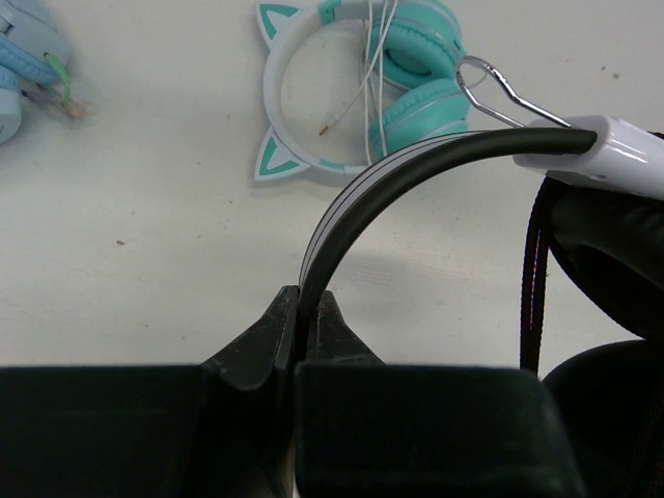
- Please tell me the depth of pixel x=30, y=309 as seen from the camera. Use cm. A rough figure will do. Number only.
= 36
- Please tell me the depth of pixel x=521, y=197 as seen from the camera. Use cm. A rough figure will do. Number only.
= 41
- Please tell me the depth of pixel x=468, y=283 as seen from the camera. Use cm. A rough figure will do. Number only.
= 39
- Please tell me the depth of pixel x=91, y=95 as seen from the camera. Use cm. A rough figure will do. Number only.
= 38
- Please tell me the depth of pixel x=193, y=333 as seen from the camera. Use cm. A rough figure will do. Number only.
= 37
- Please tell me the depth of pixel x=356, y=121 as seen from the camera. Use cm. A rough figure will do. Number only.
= 40
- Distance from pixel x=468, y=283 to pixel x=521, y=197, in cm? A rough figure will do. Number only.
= 10
